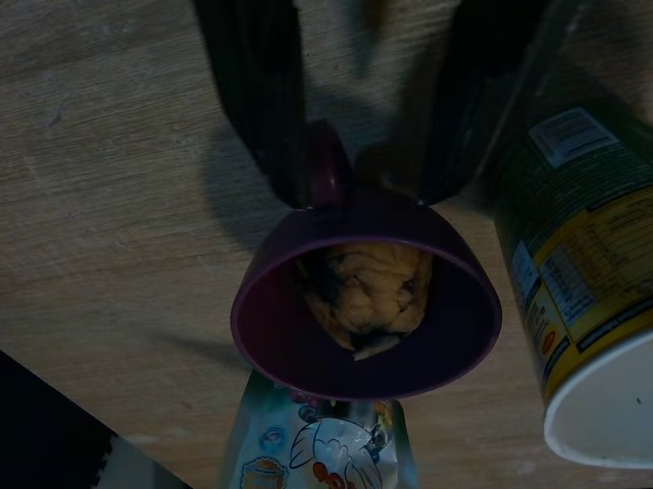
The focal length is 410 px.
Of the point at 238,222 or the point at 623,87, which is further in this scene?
the point at 238,222

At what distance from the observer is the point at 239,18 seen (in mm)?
62

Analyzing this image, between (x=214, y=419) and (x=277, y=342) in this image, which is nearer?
(x=277, y=342)

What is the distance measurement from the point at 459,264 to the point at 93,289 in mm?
205

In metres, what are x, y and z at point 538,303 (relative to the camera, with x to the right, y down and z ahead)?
(0.061, 0.014, 0.117)

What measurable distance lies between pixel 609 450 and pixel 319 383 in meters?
0.107

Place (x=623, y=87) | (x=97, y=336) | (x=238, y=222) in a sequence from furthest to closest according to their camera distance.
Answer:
(x=97, y=336)
(x=238, y=222)
(x=623, y=87)

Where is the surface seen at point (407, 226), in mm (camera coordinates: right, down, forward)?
(23, -8, 121)

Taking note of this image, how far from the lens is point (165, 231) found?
0.651 feet

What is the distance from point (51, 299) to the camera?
233 mm

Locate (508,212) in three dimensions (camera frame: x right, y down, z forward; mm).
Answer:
(66, -15, 147)

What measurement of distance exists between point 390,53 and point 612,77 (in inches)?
3.14

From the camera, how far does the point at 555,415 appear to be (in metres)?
0.113

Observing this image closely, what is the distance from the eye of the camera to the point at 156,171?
177 millimetres

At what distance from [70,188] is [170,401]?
189 millimetres

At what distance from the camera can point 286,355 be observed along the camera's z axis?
17.7cm

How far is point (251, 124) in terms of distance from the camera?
2.97 inches

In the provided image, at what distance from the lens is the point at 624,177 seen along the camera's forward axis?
113 millimetres

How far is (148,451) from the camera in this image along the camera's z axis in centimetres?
37.8

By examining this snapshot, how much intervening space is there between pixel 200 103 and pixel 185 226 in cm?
6.4

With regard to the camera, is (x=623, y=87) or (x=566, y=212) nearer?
(x=566, y=212)

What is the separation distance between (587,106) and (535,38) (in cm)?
10.6

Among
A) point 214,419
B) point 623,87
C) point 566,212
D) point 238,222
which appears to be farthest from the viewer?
point 214,419
